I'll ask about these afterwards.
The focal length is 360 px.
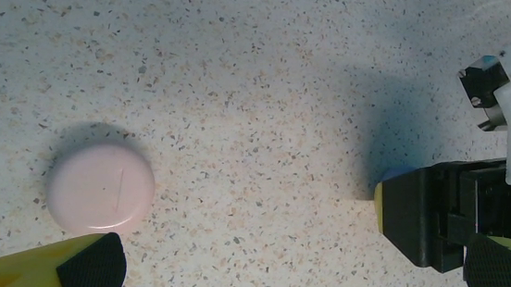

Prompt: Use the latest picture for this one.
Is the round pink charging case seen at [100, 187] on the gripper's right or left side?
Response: left

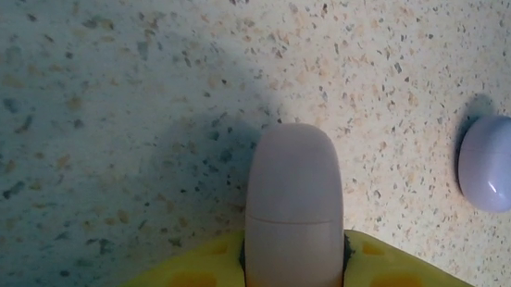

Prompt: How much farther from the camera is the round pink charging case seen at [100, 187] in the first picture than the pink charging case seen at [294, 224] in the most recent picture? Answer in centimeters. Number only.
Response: 10.4

